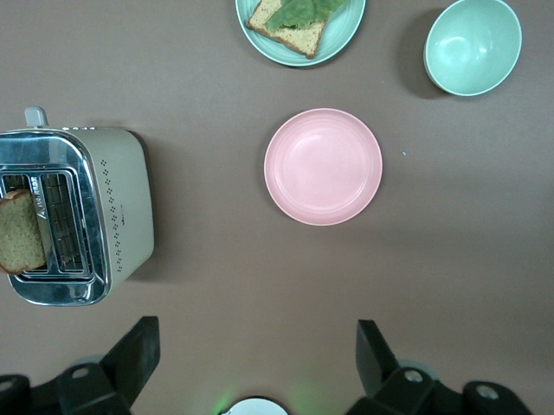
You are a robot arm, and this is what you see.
Say which is more distant from the camera: the spot at (40, 180) or the spot at (480, 40). Reply in plain English.
The spot at (480, 40) is the farther one.

What is the distance between the camera and the pink plate at (323, 167)? Round it. Reply in plain English.
Roughly 59 cm.

The spot at (177, 67) is how far from the camera? Round it. Reply in plain English.
It's about 56 cm away.

Compute the depth of the spot at (25, 163) in camera coordinates. Round it. Reply in plain English.
The camera is 43 cm from the spot at (25, 163).

Distance from camera: which is greater, the spot at (16, 87) or the spot at (20, 237)? Reply in plain English.
Probably the spot at (16, 87).

Give me the depth of the spot at (378, 309). Round it. Reply in plain English.
65 cm.

Tell me how far it is between the spot at (378, 309) and the pink plate at (323, 167). Round it. Reply in plain English.
Roughly 30 cm in a straight line.

